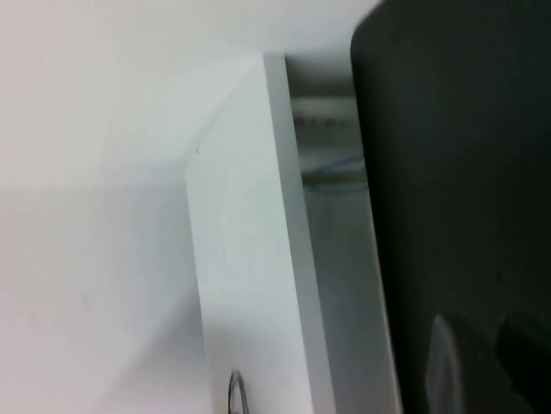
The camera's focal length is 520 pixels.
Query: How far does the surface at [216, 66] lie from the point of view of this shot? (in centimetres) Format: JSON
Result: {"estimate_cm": 71.4}
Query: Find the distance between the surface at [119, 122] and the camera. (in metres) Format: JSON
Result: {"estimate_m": 0.848}
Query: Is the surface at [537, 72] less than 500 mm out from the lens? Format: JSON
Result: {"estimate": true}
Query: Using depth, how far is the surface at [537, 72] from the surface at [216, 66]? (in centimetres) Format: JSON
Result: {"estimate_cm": 44.0}
